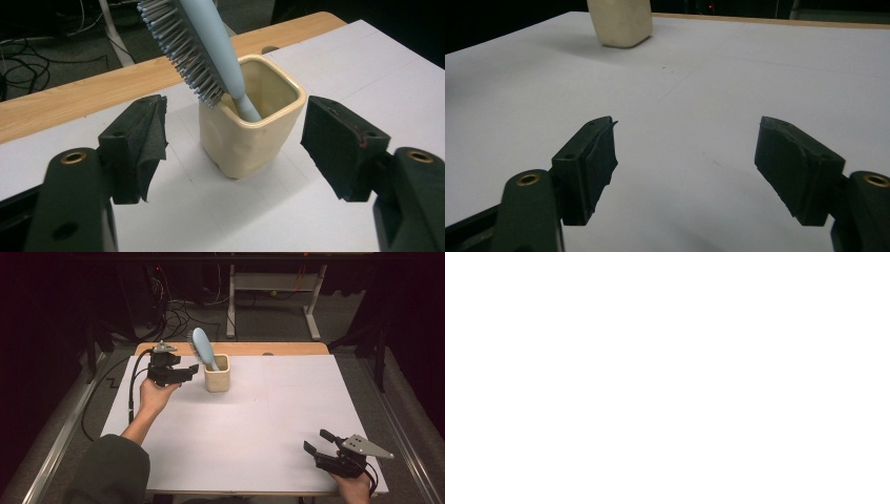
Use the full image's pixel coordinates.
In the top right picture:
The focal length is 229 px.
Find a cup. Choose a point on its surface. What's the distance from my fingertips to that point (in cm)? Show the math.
Where the fingertips would meet: at (685, 139), depth ≈ 11.2 cm
Cup: at (619, 21), depth ≈ 34.0 cm
Forward = object depth − fingertip depth = 34.0 − 11.2 = 22.8 cm
Right of the fingertips ≈ -8.0 cm
Down from the fingertips ≈ -16.3 cm
Total distance = √(forward² + right² + down²) = √(22.8² + (-8.0)² + (-16.3)²) = 29.1 cm
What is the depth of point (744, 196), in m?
0.15
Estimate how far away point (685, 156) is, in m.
0.18
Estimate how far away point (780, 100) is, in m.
0.22
